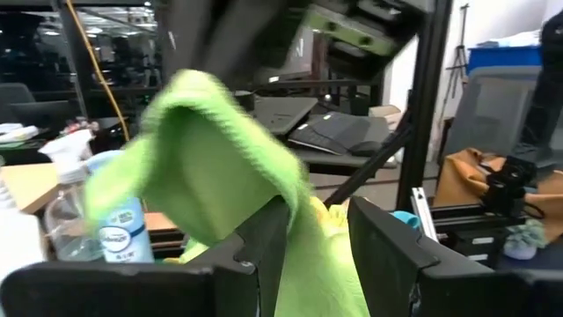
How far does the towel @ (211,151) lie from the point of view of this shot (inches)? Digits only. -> 4.4
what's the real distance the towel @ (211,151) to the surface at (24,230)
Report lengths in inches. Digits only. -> 17.8
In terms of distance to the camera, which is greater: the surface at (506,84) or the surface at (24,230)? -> surface at (506,84)
